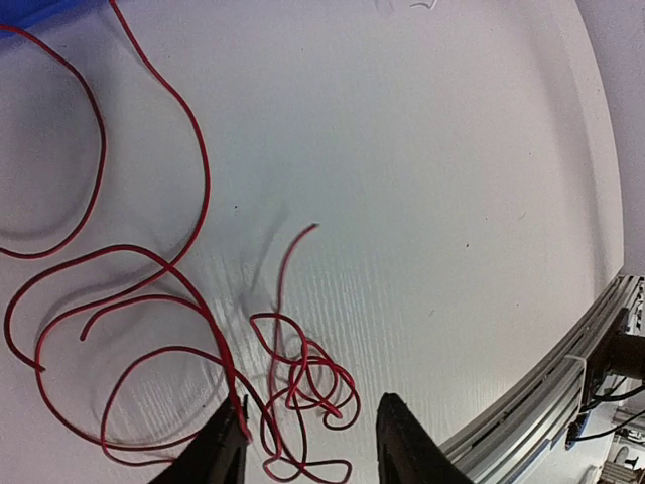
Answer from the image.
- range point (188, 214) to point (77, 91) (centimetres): 7.4
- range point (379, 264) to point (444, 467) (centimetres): 12.6
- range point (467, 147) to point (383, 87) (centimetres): 7.5
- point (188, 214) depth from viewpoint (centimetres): 13.6
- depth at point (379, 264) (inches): 7.0
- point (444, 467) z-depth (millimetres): 56
